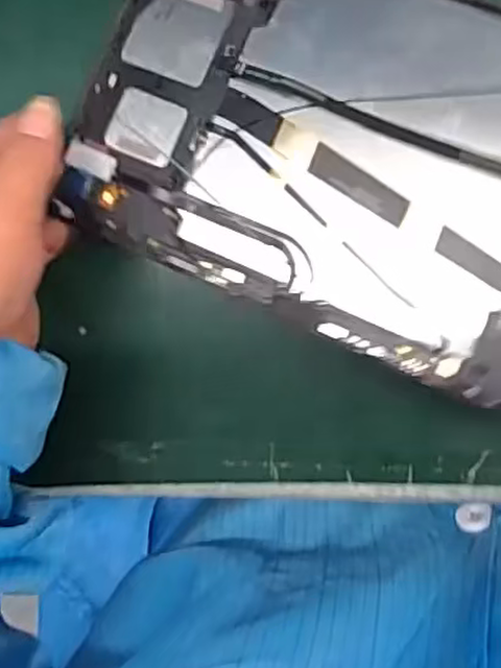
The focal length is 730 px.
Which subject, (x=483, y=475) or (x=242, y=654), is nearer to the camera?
(x=242, y=654)

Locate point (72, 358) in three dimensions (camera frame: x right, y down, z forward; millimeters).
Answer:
(-84, 11, 358)

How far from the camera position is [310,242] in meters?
0.30

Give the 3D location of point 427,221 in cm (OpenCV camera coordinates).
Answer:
(7.1, -4.5, 28.7)

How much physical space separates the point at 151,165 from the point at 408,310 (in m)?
0.13

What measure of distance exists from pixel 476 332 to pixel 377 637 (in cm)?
11.7

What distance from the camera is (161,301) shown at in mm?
362

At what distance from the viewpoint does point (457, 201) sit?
0.28m

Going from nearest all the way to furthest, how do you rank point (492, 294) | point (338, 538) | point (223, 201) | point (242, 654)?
point (242, 654)
point (492, 294)
point (223, 201)
point (338, 538)

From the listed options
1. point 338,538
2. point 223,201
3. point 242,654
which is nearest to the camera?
point 242,654

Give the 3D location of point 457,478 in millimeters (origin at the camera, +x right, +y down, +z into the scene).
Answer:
(96, 67, 336)

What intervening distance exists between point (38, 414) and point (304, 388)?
12.3cm

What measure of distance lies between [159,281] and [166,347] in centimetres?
3.2

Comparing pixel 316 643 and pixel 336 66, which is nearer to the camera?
pixel 316 643

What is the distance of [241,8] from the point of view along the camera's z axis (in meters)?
0.31

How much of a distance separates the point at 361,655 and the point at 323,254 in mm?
150

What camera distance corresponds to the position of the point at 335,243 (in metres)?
0.30

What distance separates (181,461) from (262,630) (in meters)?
0.12

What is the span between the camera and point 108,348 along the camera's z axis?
1.185 ft

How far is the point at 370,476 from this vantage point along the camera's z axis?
1.126 ft

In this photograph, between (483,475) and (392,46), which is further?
(483,475)

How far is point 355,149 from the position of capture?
296mm

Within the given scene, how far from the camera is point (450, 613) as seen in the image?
28.8 centimetres
